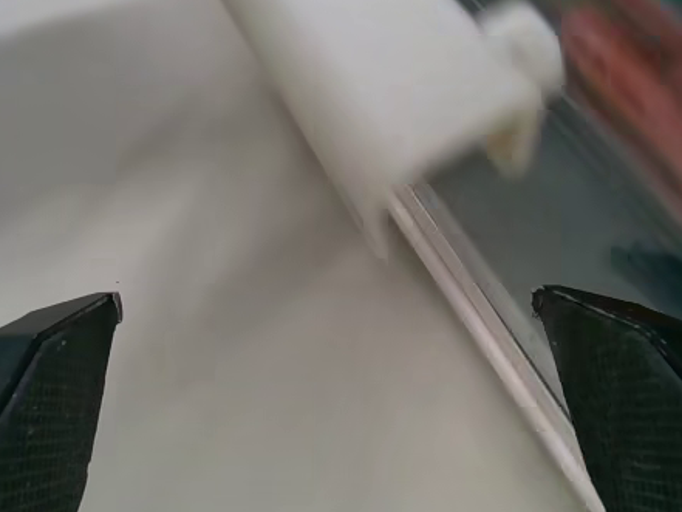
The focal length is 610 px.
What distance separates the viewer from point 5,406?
0.204 ft

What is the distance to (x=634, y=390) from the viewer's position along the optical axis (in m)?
0.075

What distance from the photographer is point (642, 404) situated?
7.3 centimetres

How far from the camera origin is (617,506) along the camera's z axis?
0.260ft

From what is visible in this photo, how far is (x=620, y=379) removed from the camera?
0.256 ft

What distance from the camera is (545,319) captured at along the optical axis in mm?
103

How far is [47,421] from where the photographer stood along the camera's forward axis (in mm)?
70

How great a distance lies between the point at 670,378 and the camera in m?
0.069

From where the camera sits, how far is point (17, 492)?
0.063m
